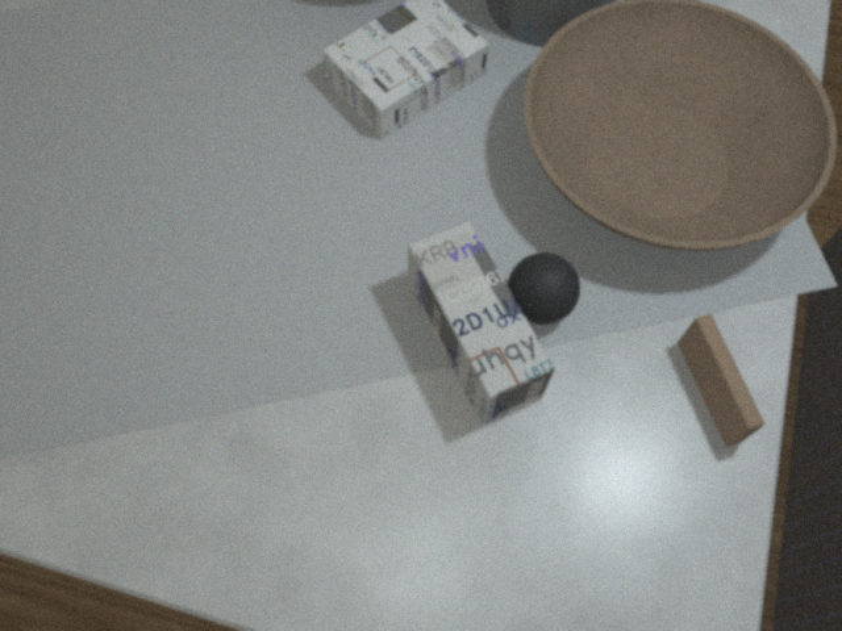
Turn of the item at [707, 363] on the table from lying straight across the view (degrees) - 73 degrees
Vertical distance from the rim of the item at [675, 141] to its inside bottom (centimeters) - 4.5 centimetres
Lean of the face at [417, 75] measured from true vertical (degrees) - 90 degrees
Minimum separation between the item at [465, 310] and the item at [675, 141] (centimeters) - 5.1 centimetres
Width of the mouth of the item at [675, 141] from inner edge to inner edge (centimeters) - 16.8 centimetres
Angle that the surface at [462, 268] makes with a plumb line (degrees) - 90 degrees
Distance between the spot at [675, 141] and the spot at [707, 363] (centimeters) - 15.7 centimetres
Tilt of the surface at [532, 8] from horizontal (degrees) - 84 degrees
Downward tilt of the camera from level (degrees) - 65 degrees
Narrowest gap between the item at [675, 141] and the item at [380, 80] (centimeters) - 4.1 centimetres
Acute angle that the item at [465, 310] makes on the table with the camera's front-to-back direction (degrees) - 27 degrees
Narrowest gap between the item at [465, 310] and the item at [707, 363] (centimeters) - 8.4 centimetres
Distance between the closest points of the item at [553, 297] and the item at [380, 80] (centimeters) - 12.6 centimetres
